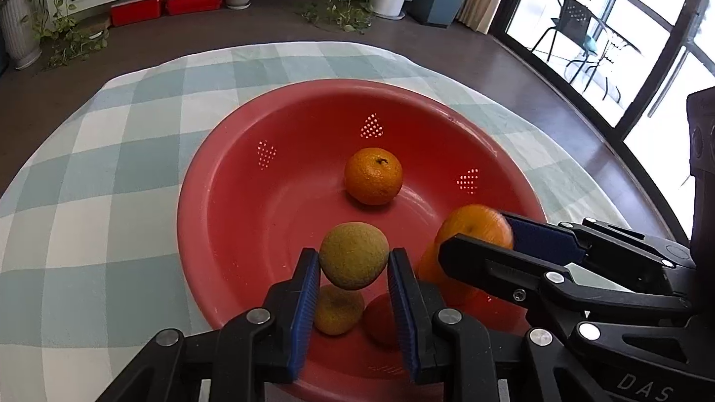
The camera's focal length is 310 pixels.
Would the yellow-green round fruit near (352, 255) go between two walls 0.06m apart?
Yes
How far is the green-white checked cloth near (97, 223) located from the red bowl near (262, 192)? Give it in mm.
About 121mm
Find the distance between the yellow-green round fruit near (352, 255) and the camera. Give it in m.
About 0.111m
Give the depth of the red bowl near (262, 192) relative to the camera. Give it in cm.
About 17.9cm
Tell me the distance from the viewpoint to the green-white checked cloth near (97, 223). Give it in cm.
About 14.8cm
